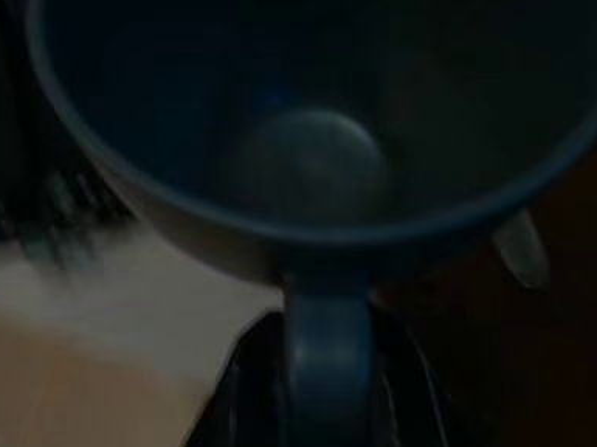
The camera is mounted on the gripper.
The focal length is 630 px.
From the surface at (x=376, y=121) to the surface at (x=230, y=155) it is 3.6 cm.
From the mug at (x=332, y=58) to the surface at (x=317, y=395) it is 9.5 cm.
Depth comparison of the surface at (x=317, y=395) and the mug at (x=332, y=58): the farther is the mug at (x=332, y=58).
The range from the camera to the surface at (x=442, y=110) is 14.3 cm.
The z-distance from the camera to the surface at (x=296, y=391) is 8.1 cm.
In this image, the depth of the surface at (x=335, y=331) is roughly 8.3 cm.
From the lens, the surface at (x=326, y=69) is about 15.5 cm away.
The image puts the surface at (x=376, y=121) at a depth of 15.6 cm.
